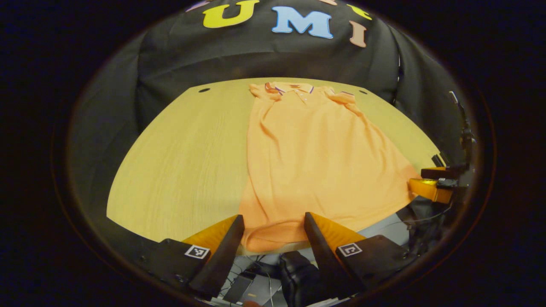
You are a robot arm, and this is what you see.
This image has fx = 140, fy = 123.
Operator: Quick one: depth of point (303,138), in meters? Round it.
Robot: 0.26 meters.
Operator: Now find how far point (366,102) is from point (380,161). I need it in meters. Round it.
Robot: 0.46 meters.
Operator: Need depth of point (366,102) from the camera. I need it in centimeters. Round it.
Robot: 48 centimeters.
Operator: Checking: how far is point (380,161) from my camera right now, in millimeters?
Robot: 213 millimeters.
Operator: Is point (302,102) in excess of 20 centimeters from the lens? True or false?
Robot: True.
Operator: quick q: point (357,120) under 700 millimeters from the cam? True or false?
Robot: True.
